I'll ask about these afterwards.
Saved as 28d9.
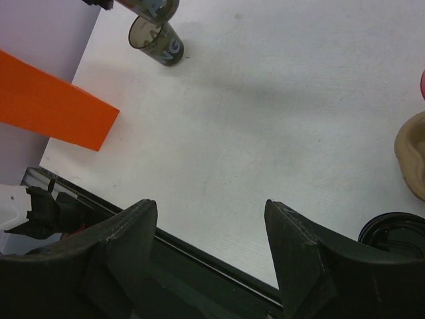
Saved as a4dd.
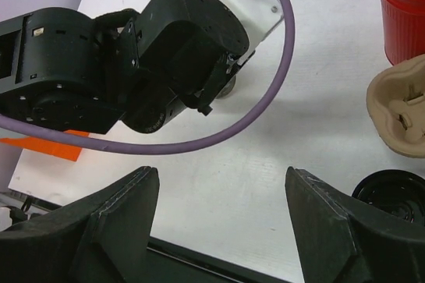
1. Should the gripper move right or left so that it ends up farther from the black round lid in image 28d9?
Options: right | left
left
